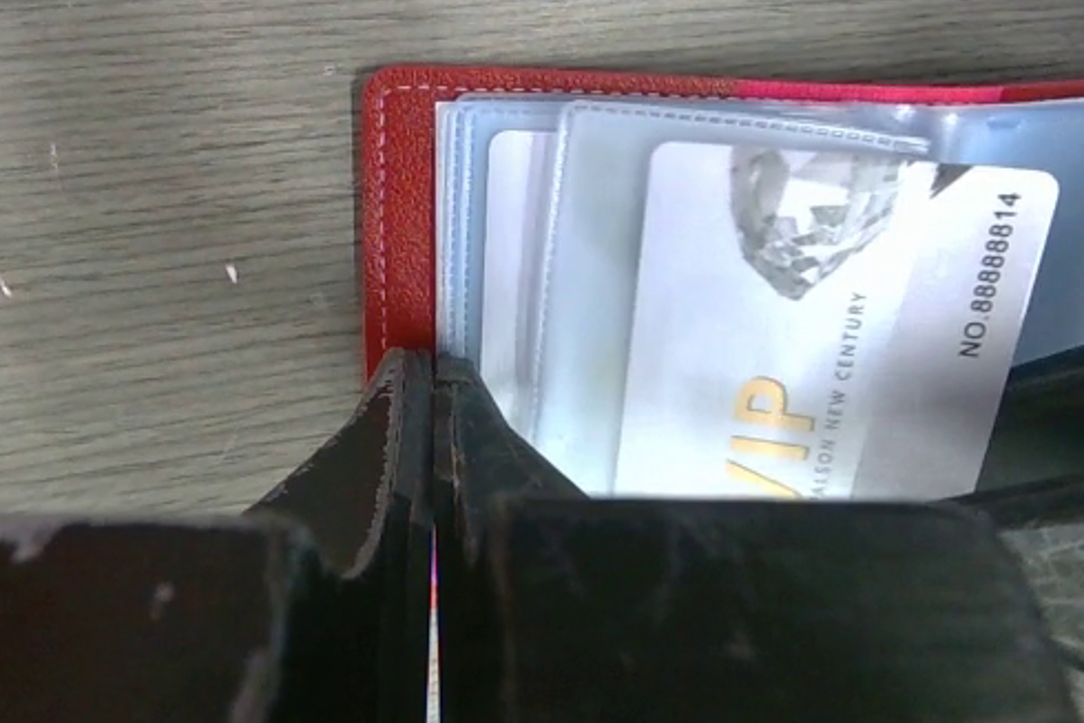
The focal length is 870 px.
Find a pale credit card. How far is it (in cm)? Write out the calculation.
Pixel: (832, 297)
Endpoints: (636, 311), (1009, 353)
Apparent size = sqrt((1009 - 636)^2 + (353 - 311)^2) = 375 px
Physical size: about 6.8 cm
Distance from the camera = focal length * physical size / apparent size = 870 * 6.8 / 375 = 15.8 cm
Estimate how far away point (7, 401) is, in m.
0.140
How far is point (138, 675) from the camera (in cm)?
3.0
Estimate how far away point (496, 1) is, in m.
0.137
